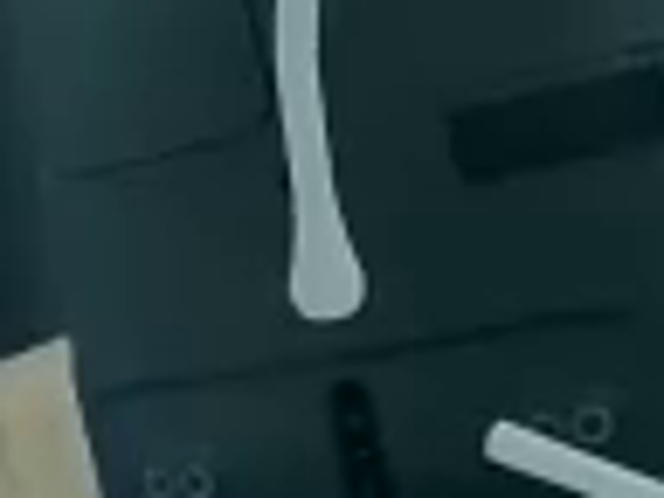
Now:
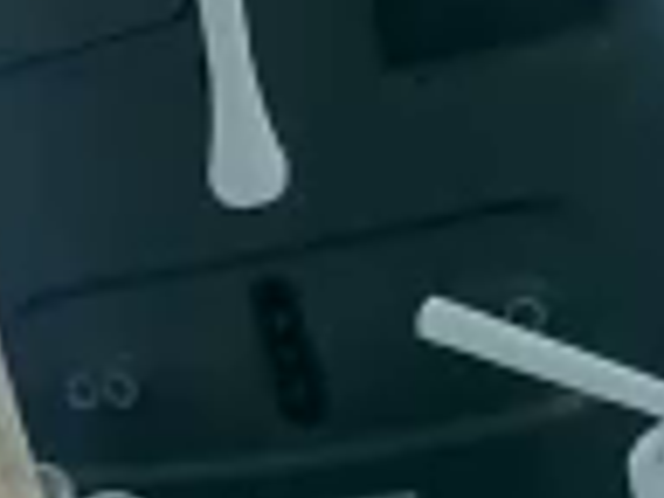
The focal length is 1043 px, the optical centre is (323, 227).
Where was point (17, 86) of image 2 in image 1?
[105, 188]
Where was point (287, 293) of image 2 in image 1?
[361, 396]
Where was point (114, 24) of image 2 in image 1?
[199, 132]
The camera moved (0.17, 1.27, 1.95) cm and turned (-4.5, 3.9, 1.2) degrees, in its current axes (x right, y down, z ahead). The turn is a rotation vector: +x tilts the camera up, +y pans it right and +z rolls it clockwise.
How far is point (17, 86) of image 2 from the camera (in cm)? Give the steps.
Same point in image 1: (105, 188)
Lens distortion: too large to triangulate
Depth ≈ 56.1 cm
